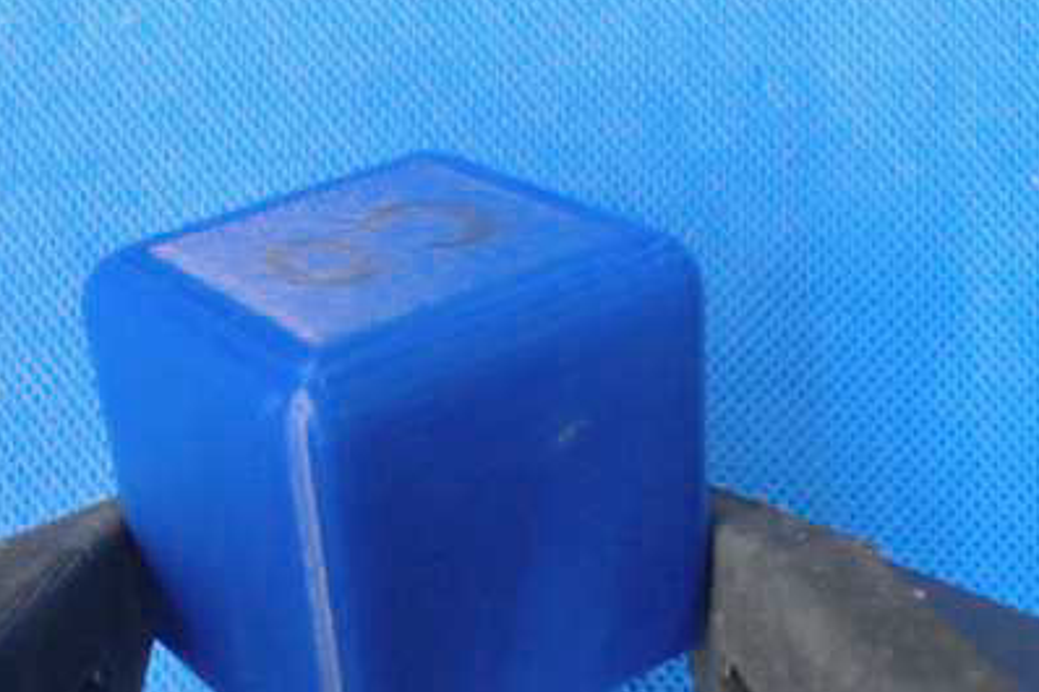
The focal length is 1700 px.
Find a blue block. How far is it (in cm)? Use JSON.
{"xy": [400, 390], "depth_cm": 10.3}
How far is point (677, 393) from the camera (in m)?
0.119
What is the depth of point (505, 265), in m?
0.114
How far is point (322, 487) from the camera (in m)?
0.103
